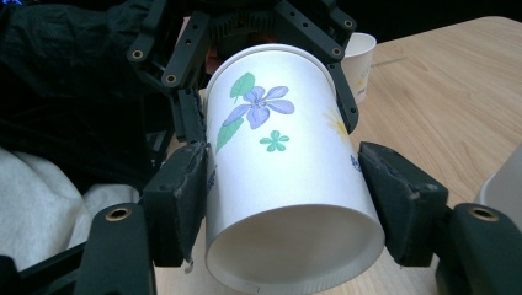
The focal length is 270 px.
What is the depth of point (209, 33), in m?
0.152
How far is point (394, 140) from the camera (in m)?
0.310
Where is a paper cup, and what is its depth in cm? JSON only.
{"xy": [296, 235], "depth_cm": 7.2}
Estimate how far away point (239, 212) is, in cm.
6.8
